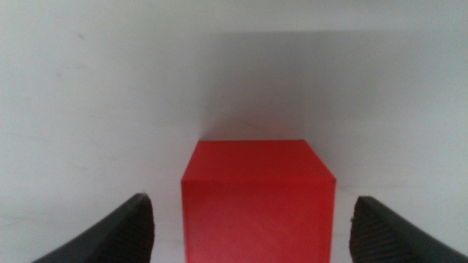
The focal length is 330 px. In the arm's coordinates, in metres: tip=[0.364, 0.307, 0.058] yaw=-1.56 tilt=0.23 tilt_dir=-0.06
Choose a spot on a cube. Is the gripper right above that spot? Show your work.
Cube: pixel (256, 199)
Spot straight below the gripper: (249, 222)
Error right in the image: about 0.001 m
Error up in the image: about 0.013 m
Image right, in the arm's axes = (cos(yaw), sin(yaw)) = (cos(-1.56), sin(-1.56)) = (0.011, -1.000)
Image up, in the arm's axes = (-sin(yaw), cos(yaw)) = (1.000, 0.011)
Move = error right * image right + error up * image up = 0.001 * (0.011, -1.000) + 0.013 * (1.000, 0.011) = (0.013, -0.001) m
Goal = tip + move = (0.364, 0.307) + (0.013, -0.001) = (0.377, 0.306) m
Distance to move = sqrt(0.013^2 + (-0.001)^2) = 0.013 m
Lined up (within 0.02 m)? 0.013 < 0.02, so yes
